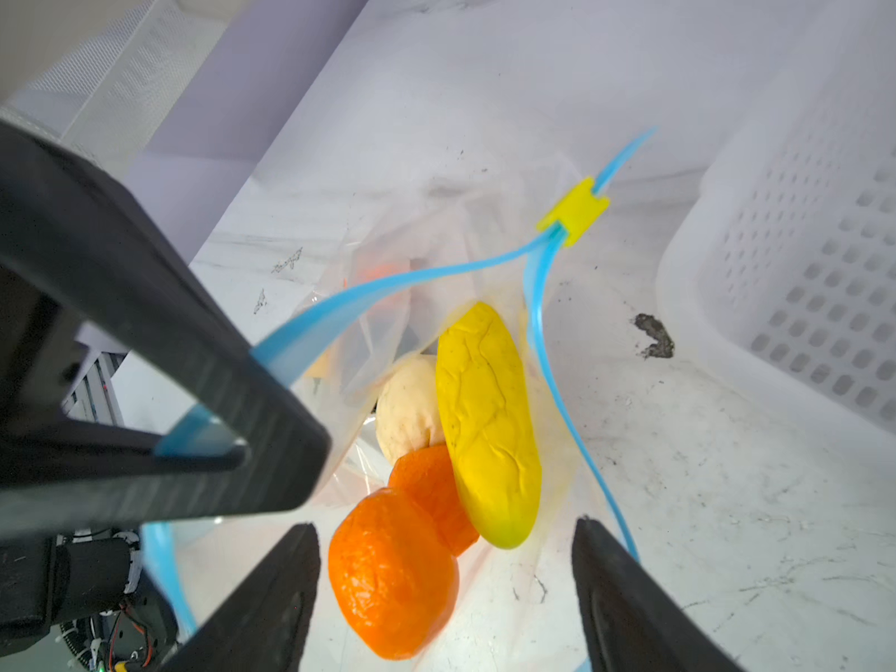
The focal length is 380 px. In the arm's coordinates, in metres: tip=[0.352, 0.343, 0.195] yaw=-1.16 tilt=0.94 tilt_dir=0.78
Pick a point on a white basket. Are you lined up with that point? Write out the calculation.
White basket: pixel (822, 278)
Going straight down, the gripper lands at: (521, 517)
Gap right in the picture ≈ 0.160 m
Gap up in the picture ≈ 0.111 m
Picture right, in the arm's axes = (cos(yaw), sin(yaw)) = (cos(-1.16), sin(-1.16)) = (0.399, -0.917)
Picture up, in the arm's axes = (-sin(yaw), cos(yaw)) = (0.917, 0.399)
Move = gap right × picture right + gap up × picture up = 0.160 × (0.399, -0.917) + 0.111 × (0.917, 0.399) = (0.166, -0.102) m
Goal = tip + move = (0.352, 0.343) + (0.166, -0.102) = (0.518, 0.241) m
Distance to move = √(0.166² + (-0.102)²) = 0.195 m
Lined up (within 0.02 m)? 0.195 ≥ 0.02, so no
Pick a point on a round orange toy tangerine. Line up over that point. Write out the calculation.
Round orange toy tangerine: pixel (392, 565)
Going straight down, the gripper lands at: (521, 517)
Gap right in the picture ≈ -0.044 m
Gap up in the picture ≈ -0.014 m
Picture right, in the arm's axes = (cos(yaw), sin(yaw)) = (cos(-1.16), sin(-1.16)) = (0.399, -0.917)
Picture up, in the arm's axes = (-sin(yaw), cos(yaw)) = (0.917, 0.399)
Move = gap right × picture right + gap up × picture up = -0.044 × (0.399, -0.917) + (-0.014) × (0.917, 0.399) = (-0.030, 0.035) m
Goal = tip + move = (0.352, 0.343) + (-0.030, 0.035) = (0.322, 0.378) m
Distance to move = √((-0.030)² + 0.035²) = 0.046 m
Lined up to begin with (within 0.02 m)? 0.046 ≥ 0.02, so no
